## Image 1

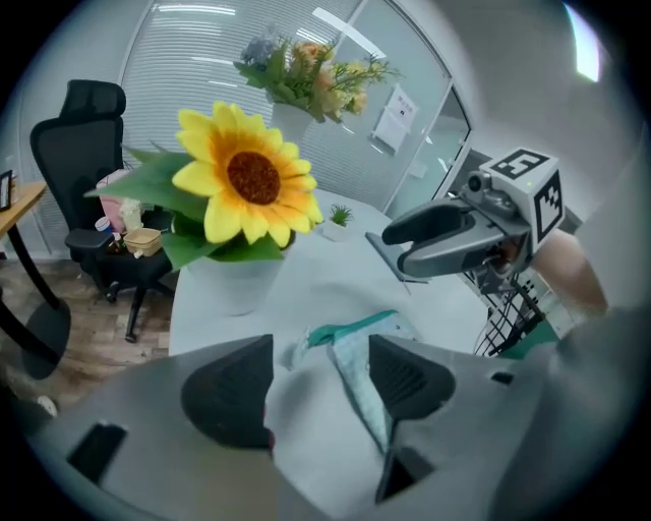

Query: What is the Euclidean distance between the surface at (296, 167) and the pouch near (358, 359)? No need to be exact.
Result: Around 7 inches
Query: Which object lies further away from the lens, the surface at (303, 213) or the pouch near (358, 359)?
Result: The pouch near (358, 359)
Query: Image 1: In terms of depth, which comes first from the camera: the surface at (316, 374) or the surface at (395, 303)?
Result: The surface at (316, 374)
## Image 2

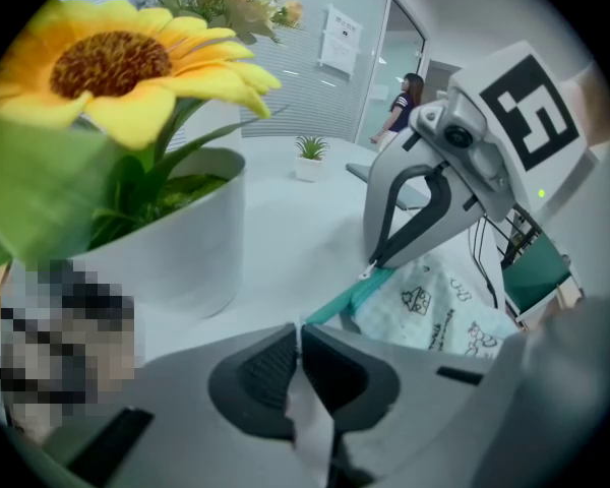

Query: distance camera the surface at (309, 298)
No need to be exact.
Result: Around 5 inches
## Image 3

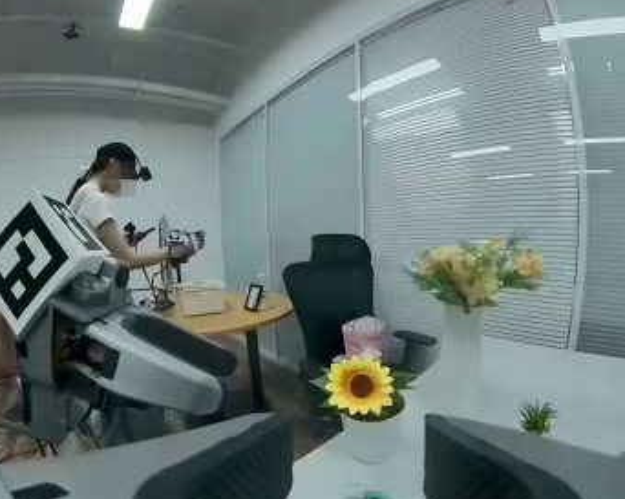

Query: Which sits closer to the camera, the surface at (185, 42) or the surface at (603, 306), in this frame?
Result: The surface at (603, 306)
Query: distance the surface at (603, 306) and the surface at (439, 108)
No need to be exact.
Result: Around 44 inches
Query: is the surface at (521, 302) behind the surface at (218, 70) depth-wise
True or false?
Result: False
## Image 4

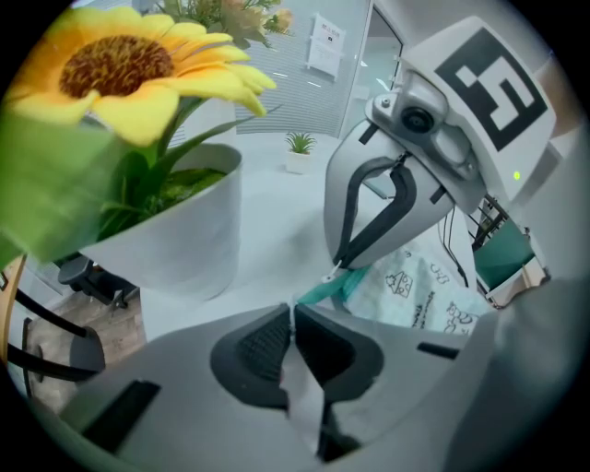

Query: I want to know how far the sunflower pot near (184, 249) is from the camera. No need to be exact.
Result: Around 2 inches
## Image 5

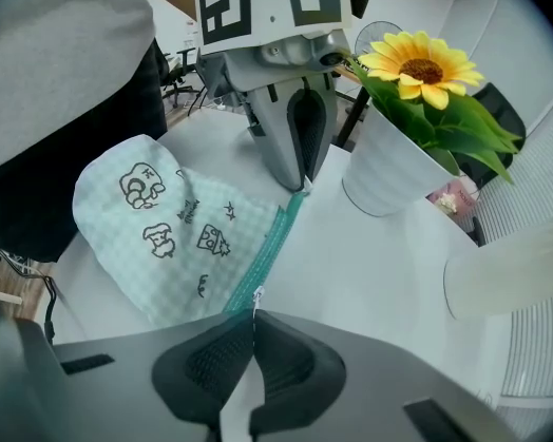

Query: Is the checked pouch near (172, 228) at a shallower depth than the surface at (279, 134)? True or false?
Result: True
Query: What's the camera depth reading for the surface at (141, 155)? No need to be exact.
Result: Around 4 inches
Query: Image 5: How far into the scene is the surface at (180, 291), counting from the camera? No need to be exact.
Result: Around 3 inches
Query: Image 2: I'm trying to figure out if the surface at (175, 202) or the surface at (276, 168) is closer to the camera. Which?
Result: The surface at (175, 202)
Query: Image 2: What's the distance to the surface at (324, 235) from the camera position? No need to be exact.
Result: Around 7 inches
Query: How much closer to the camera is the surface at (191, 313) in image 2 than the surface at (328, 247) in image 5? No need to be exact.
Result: 3 inches
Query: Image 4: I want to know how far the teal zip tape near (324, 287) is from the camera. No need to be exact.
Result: Around 5 inches
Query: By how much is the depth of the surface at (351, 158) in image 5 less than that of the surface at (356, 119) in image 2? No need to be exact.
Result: 38 inches
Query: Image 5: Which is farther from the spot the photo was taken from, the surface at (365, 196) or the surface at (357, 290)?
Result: The surface at (365, 196)
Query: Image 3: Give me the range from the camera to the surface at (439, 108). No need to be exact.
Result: Around 46 inches
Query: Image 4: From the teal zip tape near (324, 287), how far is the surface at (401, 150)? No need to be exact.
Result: Around 5 inches
